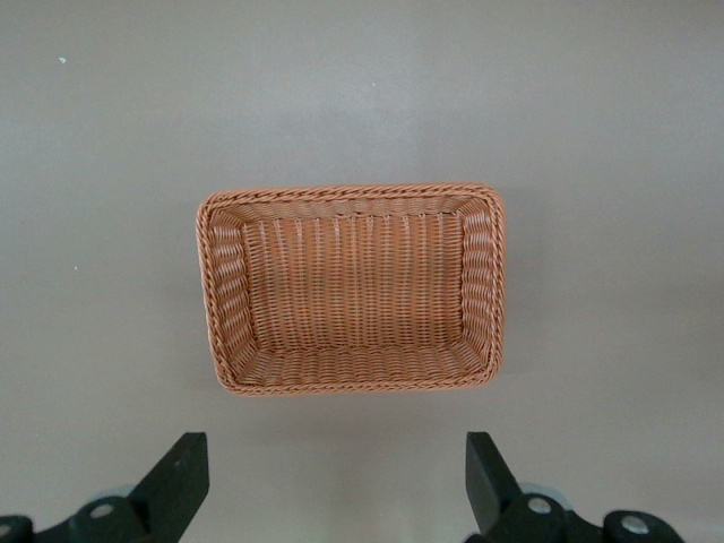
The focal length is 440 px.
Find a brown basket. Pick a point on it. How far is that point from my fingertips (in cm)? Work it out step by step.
Where the fingertips would meet: at (338, 442), depth ~ 16.4 cm
Brown basket: at (347, 289), depth ~ 55.7 cm
Forward = object depth - fingertip depth = 55.7 - 16.4 = 39.3 cm
Right of the fingertips ~ -1.2 cm
Down from the fingertips ~ -4.6 cm
Distance = sqrt(forward**2 + right**2 + down**2) = sqrt(39.3**2 + (-1.2)**2 + (-4.6)**2) = 39.6 cm
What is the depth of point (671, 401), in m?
0.61
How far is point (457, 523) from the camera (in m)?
0.64
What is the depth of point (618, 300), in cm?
57.4
